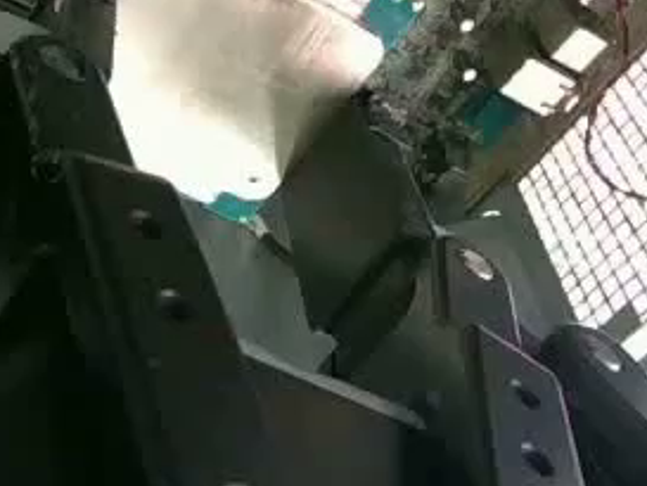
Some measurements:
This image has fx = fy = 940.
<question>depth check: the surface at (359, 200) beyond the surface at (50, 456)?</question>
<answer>Yep.</answer>
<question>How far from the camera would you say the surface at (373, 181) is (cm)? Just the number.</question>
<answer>13.9</answer>
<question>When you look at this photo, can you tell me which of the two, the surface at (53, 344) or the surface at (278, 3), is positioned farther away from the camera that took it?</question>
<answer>surface at (278, 3)</answer>
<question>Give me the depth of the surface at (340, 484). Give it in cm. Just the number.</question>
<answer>8.3</answer>
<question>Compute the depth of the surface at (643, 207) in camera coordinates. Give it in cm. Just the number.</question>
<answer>31.0</answer>
